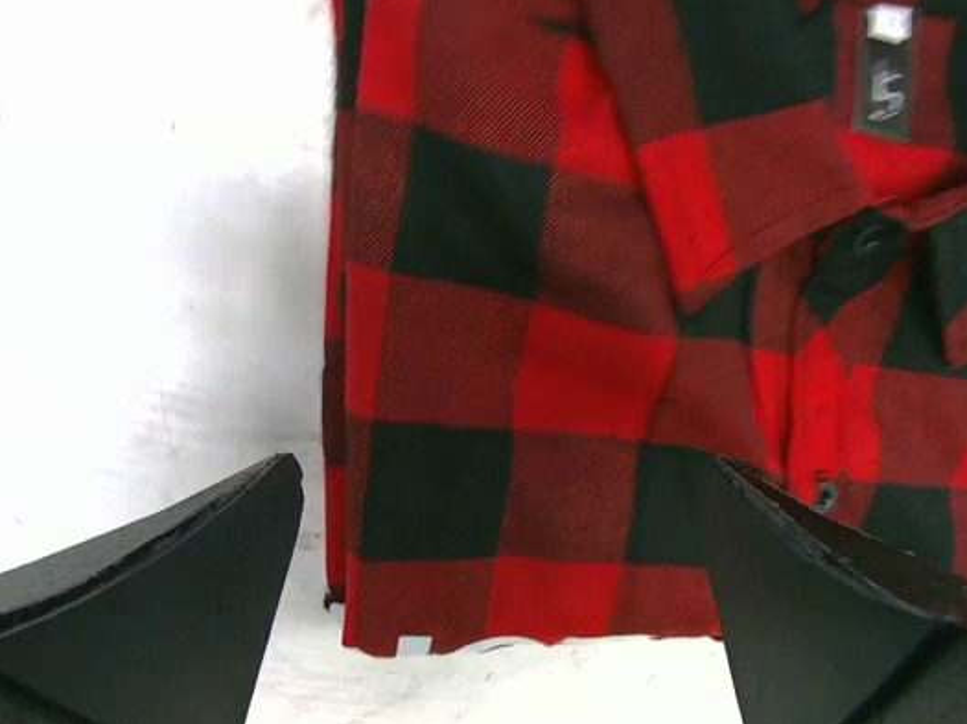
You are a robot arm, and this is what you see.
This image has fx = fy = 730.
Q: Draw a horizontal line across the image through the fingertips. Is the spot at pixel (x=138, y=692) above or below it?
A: Below.
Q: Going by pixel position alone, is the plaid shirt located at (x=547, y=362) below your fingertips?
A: No.
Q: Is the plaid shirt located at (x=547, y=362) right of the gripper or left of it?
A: Right.
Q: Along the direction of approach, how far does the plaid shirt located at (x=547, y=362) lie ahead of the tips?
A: Around 4.6 cm.
